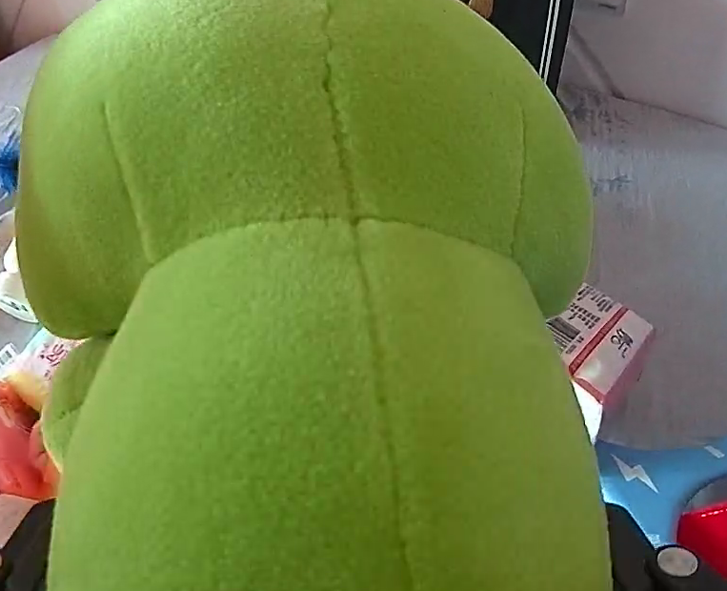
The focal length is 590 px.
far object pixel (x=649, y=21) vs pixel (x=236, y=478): pixel (x=649, y=21)
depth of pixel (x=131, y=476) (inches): 3
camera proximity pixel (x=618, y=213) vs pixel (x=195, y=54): pixel (x=195, y=54)
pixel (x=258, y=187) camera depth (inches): 3
